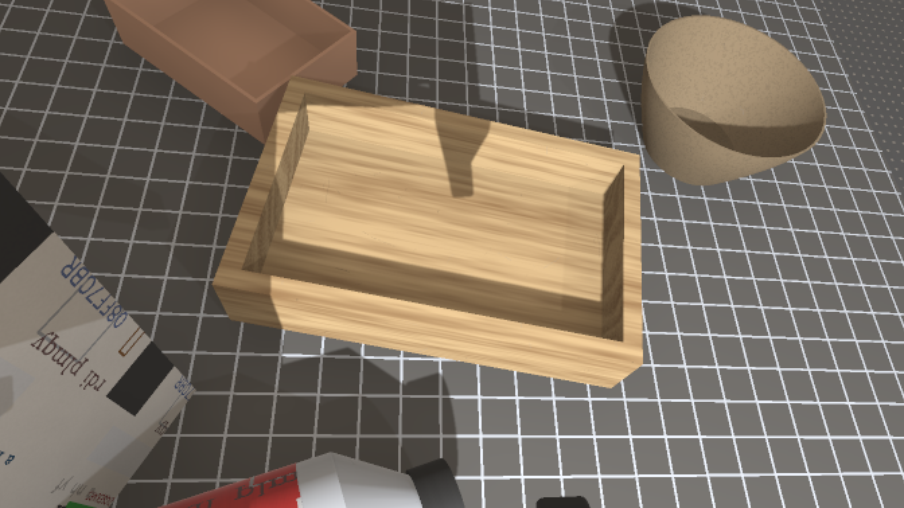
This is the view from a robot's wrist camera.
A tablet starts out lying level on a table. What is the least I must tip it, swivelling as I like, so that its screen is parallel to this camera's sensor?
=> 32°
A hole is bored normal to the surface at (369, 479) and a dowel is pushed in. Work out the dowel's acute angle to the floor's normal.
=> 50°
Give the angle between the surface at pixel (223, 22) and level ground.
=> 0°
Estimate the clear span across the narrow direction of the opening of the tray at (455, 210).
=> 9.6 cm
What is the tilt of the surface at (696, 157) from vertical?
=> 22°
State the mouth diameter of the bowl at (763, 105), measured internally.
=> 9.9 cm
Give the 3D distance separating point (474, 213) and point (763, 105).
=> 19.1 cm
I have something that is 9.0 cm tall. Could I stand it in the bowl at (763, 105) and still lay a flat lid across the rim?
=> no
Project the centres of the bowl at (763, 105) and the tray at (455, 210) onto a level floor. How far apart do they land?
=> 17.0 cm
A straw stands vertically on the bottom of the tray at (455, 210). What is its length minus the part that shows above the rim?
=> 2.5 cm
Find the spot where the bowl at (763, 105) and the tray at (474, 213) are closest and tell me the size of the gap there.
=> 2.1 cm
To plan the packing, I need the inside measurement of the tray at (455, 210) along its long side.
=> 15.6 cm
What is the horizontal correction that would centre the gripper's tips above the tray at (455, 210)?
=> 14.2 cm
